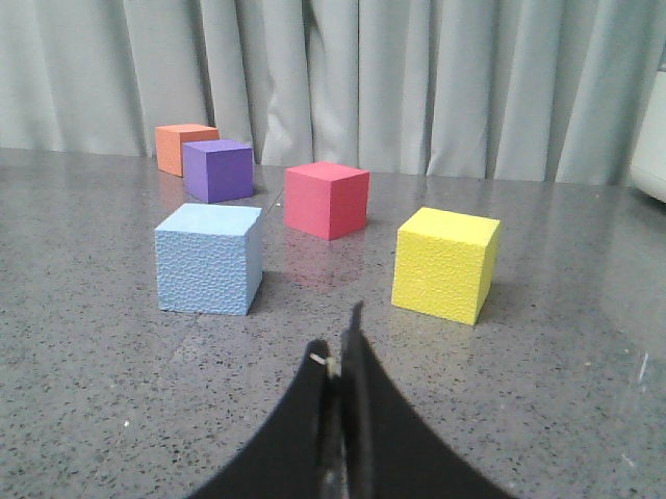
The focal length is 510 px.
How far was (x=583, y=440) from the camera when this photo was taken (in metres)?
0.251

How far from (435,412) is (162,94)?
0.648 m

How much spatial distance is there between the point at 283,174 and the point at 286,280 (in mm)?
355

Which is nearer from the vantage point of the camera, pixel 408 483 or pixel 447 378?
pixel 408 483

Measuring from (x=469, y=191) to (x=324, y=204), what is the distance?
285 mm

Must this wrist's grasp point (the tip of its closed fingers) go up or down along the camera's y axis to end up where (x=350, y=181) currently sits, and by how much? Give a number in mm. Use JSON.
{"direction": "up", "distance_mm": 86}

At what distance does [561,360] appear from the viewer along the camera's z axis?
31.6 centimetres

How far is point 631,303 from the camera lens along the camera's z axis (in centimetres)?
39.5

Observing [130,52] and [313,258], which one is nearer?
[313,258]

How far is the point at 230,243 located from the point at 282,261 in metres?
0.112

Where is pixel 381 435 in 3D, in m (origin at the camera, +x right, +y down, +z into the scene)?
(0.008, 0.029, 0.076)

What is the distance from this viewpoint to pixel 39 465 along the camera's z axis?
223mm

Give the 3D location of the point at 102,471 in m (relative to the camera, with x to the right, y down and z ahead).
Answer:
(-0.097, 0.100, 0.221)

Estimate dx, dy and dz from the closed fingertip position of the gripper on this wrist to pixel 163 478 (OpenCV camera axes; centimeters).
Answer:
(-7.3, 7.0, 10.2)

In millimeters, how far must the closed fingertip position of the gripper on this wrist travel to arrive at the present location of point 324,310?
247

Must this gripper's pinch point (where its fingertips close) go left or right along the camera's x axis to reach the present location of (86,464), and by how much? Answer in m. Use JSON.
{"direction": "left", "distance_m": 0.108}

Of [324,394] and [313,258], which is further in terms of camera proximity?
[313,258]

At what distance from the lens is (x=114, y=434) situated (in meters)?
0.242

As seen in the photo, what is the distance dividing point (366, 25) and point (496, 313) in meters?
0.484

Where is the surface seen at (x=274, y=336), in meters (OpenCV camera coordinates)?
(-0.036, 0.063, 0.327)

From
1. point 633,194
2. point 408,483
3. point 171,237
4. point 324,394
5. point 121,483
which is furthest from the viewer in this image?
point 633,194

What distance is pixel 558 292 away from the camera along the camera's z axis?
0.406m

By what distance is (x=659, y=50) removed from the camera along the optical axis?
69.1 cm

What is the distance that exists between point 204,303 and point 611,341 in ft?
0.891

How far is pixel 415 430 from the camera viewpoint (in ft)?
0.251

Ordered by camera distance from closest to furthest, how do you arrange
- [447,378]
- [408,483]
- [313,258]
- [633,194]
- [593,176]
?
[408,483] → [447,378] → [313,258] → [633,194] → [593,176]

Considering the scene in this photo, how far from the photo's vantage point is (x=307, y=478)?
6.5 cm
